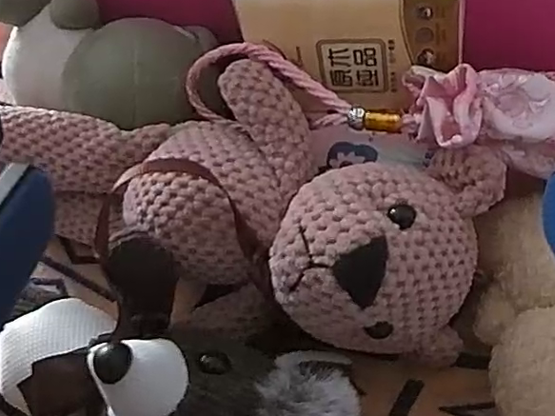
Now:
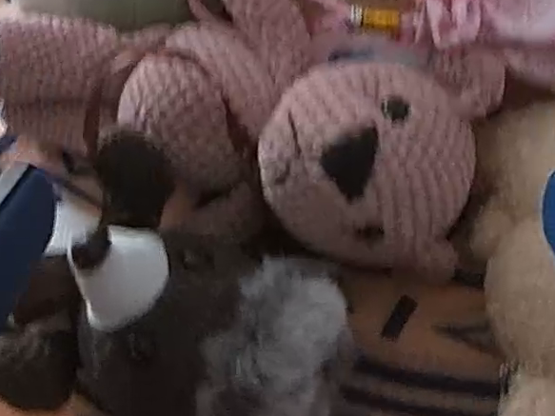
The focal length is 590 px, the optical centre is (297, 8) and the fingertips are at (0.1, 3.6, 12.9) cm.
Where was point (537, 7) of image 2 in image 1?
[536, 105]
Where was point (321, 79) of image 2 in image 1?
[328, 188]
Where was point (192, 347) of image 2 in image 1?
out of view
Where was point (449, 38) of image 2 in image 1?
[452, 140]
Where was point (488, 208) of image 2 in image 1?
[491, 297]
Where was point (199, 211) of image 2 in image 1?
[208, 306]
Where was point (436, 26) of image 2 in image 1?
[438, 128]
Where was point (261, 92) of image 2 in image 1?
[266, 194]
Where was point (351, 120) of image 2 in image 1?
[360, 228]
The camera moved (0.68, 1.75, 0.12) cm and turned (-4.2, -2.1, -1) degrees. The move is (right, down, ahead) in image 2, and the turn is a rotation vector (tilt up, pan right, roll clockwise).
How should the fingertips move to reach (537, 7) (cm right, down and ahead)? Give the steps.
Same point in image 1: (536, 105)
Lens distortion: too large to triangulate
Estimated depth ≈ 15.4 cm
Right of the camera ≈ 6.7 cm
Down from the camera ≈ 0.0 cm
From the fingertips = (right, down, depth) − fingertips = (6.7, 0.0, 15.4) − (0.1, 3.6, 12.9) = (6.6, -3.6, 2.5) cm
Would closing now pinch that exact spot? no
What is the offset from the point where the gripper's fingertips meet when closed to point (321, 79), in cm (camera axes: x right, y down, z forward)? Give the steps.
Same point in image 1: (328, 188)
Lens distortion: small
With the camera's turn undone = (328, 188) rotated by (4.2, 2.1, 1) degrees = (346, 143)
Parallax in y = 143 − 79 = 64 px
Pixels from centre = 143 − 8 = 135 px
Depth = (focal length × move down − pixels from centre × move ahead) ÷ parallax = (590 × 1.75 − 135 × 0.12) ÷ 64 = (1032.5 − 16.2) ÷ 64 = 1016.3 ÷ 64 = 15.9 cm
Right of the camera = (x − centre x) × depth ÷ focal length = (321 − 297) × 15.9 ÷ 590 = 0.6 cm
Down from the camera = (y − centre y) × depth ÷ focal length = (79 − 8) × 15.9 ÷ 590 = 1.9 cm
From the fingertips = (right, down, depth) − fingertips = (0.6, 1.9, 15.9) − (0.1, 3.6, 12.9) = (0.5, -1.7, 3.0) cm
Would closing now pinch that exact spot? no
